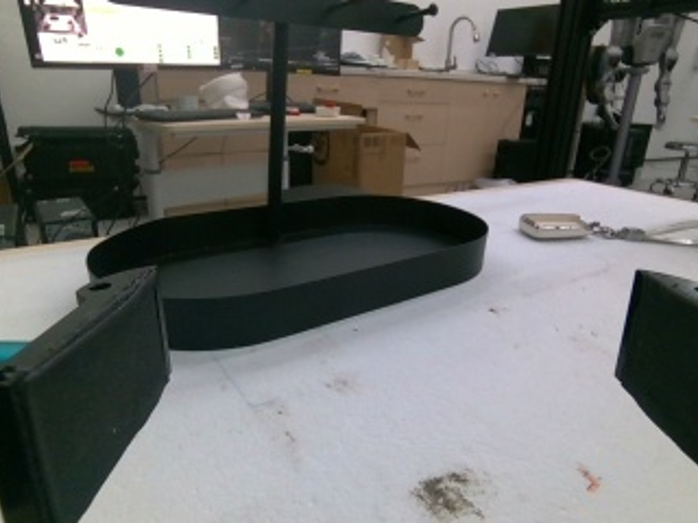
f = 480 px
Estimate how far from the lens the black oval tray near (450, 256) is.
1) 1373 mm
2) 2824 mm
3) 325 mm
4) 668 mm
3
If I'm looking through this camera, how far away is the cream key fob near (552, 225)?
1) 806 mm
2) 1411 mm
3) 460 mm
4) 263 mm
3
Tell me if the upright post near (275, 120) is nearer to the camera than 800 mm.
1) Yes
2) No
1
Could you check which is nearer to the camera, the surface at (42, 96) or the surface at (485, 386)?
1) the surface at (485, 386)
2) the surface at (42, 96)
1
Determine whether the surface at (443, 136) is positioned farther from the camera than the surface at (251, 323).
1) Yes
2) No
1
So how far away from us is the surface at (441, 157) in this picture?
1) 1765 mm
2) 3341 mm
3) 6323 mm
2
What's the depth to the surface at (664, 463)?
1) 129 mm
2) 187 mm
2
